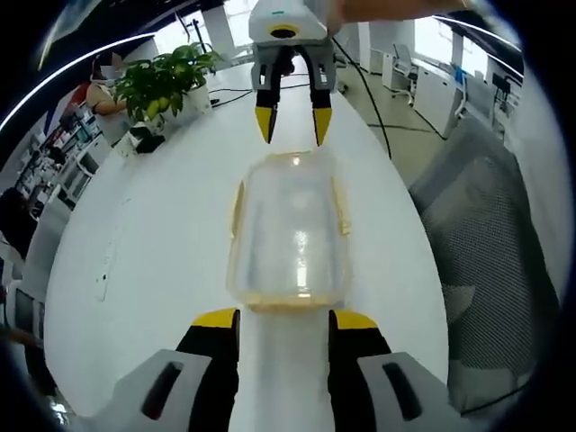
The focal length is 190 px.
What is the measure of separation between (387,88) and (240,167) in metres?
3.771

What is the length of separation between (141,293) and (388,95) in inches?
141.60

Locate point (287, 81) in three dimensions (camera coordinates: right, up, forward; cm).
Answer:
(1.0, 61.9, 66.8)

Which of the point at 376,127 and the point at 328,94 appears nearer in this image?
the point at 328,94

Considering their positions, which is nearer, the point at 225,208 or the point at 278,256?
the point at 278,256

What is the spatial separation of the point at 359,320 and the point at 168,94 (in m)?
0.673

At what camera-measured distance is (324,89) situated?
173 millimetres

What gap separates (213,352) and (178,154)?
50.5 centimetres

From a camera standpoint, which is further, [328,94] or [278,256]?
[278,256]

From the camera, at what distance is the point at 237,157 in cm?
37.1

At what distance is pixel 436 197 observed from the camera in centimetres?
22.2

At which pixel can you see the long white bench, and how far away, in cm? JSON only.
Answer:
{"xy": [153, 261], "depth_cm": 25.9}

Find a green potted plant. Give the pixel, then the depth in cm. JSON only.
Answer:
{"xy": [166, 79], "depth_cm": 36.9}

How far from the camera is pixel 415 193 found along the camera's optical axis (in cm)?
26.1

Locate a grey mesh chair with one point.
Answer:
[486, 244]

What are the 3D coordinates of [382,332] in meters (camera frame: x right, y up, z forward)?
(0.110, -0.125, 0.170)

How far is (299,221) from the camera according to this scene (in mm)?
265

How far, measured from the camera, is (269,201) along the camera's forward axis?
0.958 feet

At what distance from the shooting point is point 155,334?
0.627ft

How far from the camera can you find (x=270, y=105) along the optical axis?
7.74 inches
